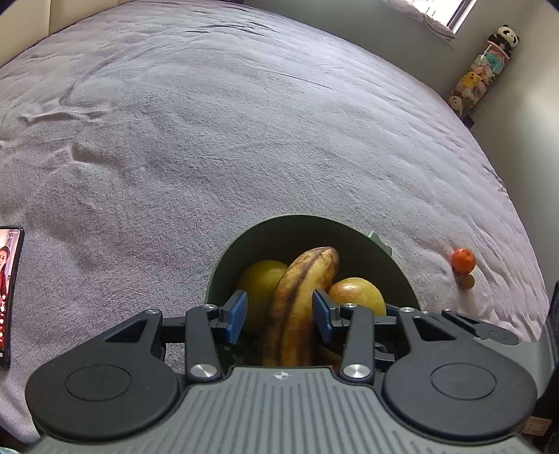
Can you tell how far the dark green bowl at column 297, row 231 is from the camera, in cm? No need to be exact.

Maybe 23 cm.

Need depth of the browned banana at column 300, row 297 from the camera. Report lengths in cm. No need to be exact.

Maybe 16 cm.

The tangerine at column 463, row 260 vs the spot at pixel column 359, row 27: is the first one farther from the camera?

No.

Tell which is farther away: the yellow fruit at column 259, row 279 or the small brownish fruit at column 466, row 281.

That would be the small brownish fruit.

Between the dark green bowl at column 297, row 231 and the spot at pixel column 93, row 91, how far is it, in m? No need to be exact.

My estimate is 0.45 m.

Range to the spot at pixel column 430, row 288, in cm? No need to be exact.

Roughly 33 cm from the viewpoint.

